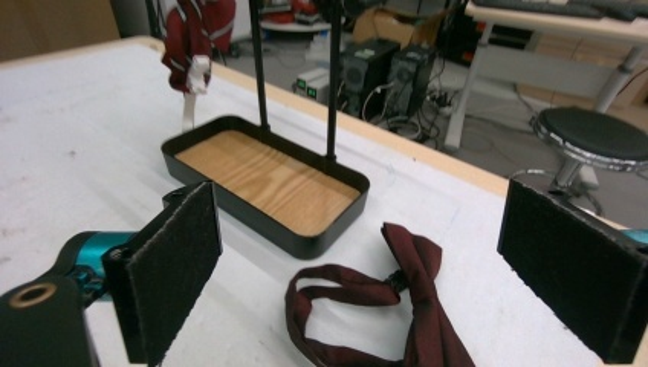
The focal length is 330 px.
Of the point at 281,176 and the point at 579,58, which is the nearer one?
the point at 281,176

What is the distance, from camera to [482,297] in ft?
0.84

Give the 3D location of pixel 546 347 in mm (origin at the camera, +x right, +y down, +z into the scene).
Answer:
(154, 114, 228)

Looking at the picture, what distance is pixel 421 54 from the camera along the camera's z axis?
65.98 inches

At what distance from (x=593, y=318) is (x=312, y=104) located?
0.50 meters

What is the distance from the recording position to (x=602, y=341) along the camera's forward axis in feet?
0.21

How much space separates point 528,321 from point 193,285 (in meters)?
0.26

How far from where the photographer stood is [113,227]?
284 mm

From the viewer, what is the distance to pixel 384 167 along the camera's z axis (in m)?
0.38

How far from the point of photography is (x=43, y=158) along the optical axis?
350mm

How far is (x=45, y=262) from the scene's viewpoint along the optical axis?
9.97 inches

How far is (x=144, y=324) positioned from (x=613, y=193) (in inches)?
75.61

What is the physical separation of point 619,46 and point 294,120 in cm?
217.6

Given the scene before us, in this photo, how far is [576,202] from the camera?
1353 mm

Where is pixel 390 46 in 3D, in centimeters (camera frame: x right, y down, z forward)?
(33.8, -69.2, 168.4)

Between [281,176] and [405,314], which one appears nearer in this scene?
[405,314]

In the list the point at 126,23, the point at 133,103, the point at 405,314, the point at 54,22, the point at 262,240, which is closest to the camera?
the point at 405,314
